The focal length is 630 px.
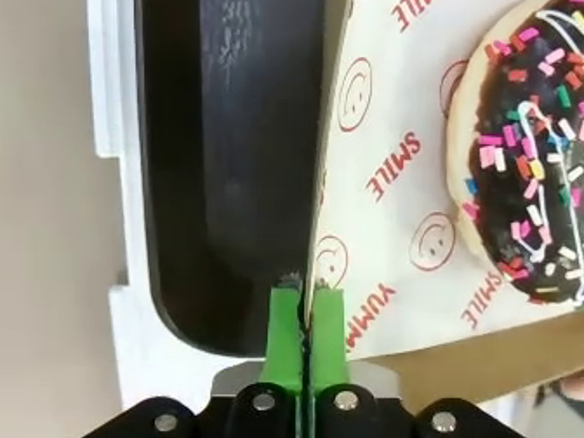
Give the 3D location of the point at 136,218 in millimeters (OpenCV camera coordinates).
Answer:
(-112, 0, 446)

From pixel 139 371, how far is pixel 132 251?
98 millimetres

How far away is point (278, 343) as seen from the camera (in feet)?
0.409

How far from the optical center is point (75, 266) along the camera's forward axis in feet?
1.530

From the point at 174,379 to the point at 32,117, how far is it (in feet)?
0.774

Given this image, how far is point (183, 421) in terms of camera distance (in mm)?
100

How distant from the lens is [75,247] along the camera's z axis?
1.513ft

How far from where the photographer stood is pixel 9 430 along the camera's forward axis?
1.702ft

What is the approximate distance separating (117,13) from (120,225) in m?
0.157

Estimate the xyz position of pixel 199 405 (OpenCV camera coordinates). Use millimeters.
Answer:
(-77, 157, 508)

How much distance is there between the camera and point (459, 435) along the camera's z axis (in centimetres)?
9.6

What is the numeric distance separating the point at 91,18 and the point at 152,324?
23.2cm

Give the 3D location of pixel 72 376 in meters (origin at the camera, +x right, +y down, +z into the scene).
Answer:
(-0.184, 0.135, 0.501)

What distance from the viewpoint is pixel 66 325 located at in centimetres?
48.4

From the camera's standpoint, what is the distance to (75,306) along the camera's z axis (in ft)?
1.568

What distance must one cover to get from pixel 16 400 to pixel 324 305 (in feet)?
1.551

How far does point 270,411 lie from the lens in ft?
0.339
